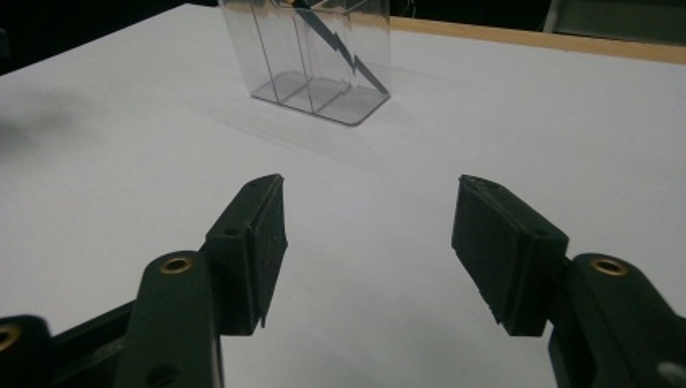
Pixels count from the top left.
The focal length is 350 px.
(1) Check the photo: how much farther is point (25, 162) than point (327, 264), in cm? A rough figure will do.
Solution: ~11 cm
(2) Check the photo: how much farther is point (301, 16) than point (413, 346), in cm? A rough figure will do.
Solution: ~8 cm
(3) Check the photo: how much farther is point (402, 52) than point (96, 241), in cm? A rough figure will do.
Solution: ~15 cm
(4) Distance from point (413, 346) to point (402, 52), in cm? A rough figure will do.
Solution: ~31 cm
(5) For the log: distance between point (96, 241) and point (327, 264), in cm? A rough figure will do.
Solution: ~15 cm
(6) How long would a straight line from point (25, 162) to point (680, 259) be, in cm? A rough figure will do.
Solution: ~45 cm
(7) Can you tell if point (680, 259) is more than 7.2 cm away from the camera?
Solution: yes
